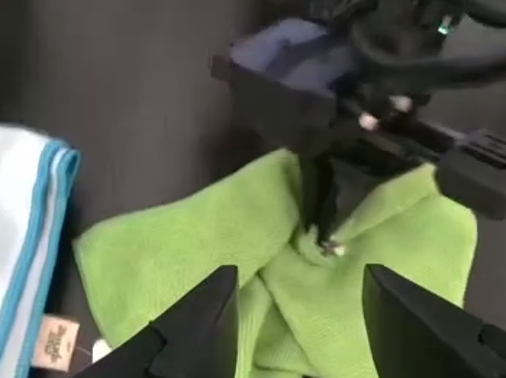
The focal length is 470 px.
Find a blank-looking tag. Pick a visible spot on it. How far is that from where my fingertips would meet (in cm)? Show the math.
Where the fingertips would meet: pixel (304, 289), depth ~ 11.0 cm
Blank-looking tag: pixel (55, 346), depth ~ 23.8 cm
Ahead = object depth - fingertip depth = 23.8 - 11.0 = 12.8 cm
Right of the fingertips ~ -11.5 cm
Down from the fingertips ~ 5.2 cm
Distance = sqrt(ahead**2 + right**2 + down**2) = sqrt(12.8**2 + (-11.5)**2 + 5.2**2) = 18.0 cm
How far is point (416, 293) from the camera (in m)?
0.088
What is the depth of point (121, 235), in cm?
26.0
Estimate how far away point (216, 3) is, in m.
0.375
